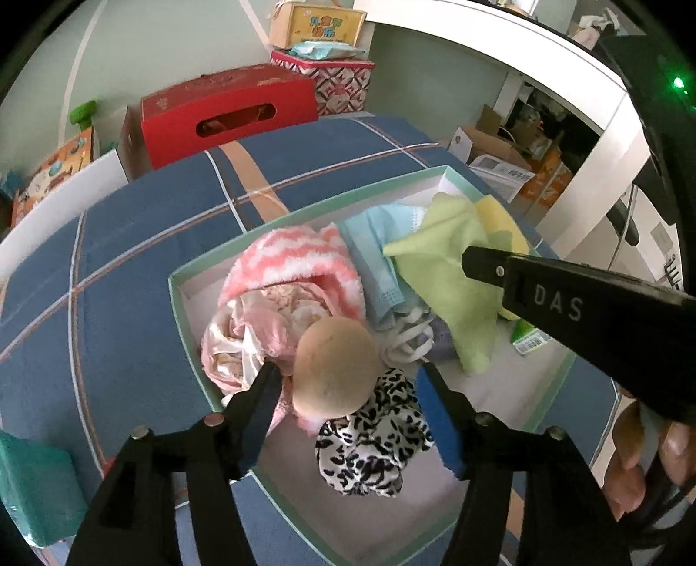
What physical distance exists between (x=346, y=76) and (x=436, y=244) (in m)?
0.57

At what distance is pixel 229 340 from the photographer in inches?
4.99

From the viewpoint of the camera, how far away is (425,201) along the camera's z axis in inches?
10.36

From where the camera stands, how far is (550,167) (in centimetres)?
102.9

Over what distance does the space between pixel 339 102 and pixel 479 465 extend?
0.70 meters

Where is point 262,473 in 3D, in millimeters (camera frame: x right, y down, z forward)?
(-48, 98, 124)

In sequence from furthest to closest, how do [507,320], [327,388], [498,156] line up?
1. [498,156]
2. [507,320]
3. [327,388]

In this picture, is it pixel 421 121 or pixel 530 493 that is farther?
pixel 421 121

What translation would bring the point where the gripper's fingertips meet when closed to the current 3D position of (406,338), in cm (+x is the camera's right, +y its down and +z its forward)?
(3.9, -0.9, 4.1)

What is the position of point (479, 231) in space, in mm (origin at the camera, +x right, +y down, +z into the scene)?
(85, -44, 153)

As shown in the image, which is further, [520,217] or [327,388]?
[520,217]

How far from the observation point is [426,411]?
0.324 ft

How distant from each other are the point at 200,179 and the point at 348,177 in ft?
0.56

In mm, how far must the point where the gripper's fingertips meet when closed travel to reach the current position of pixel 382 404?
31

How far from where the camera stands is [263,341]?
11.9 cm

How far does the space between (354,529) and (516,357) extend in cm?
18.4

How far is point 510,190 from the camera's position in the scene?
57.7 cm

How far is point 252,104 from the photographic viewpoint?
359 mm

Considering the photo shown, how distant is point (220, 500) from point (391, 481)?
0.09 metres

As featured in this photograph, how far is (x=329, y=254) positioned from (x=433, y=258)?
63 millimetres

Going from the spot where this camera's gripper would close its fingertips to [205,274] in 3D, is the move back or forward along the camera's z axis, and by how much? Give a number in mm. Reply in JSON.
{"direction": "forward", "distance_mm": 44}

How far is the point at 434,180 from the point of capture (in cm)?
26.7

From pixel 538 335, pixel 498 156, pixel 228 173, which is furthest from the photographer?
pixel 498 156

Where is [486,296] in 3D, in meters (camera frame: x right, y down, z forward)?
(0.088, -0.002, 0.152)

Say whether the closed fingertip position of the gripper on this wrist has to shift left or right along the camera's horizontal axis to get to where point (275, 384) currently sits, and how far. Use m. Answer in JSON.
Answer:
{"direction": "left", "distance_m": 0.029}

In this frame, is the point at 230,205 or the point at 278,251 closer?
the point at 278,251

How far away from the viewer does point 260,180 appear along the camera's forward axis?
0.26 meters
